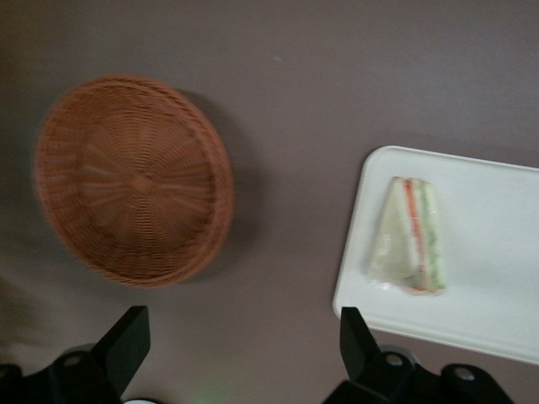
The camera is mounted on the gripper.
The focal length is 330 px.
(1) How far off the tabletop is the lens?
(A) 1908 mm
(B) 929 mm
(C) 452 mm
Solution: C
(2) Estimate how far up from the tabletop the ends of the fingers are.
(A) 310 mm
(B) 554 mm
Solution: A
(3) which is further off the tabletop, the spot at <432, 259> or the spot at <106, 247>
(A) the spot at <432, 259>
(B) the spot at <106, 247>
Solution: A
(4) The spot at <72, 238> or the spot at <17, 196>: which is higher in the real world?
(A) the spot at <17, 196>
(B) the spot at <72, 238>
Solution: B
